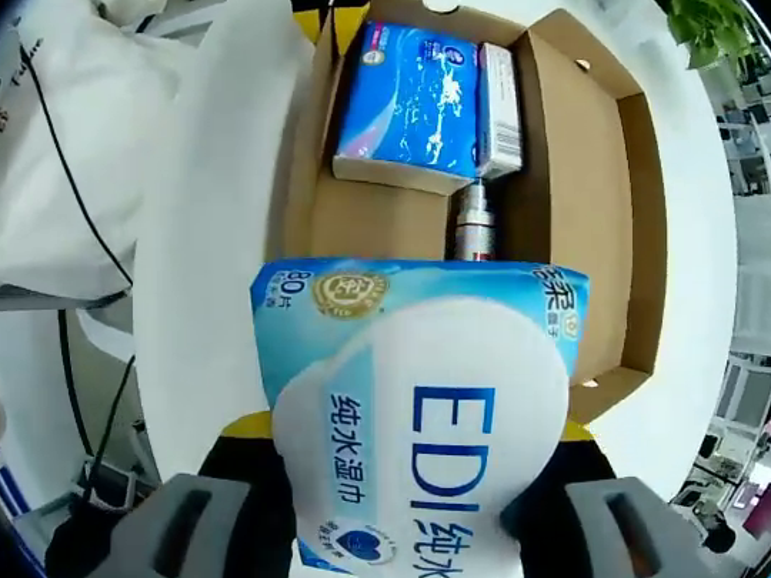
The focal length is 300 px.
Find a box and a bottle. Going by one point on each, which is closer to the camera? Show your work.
Box: pixel (409, 123), depth ~ 18.2 cm
Bottle: pixel (476, 217), depth ~ 22.1 cm
Depths: 18.2 < 22.1
Closer: box
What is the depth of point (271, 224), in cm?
22.6
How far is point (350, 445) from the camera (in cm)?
6.3
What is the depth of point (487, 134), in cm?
18.8
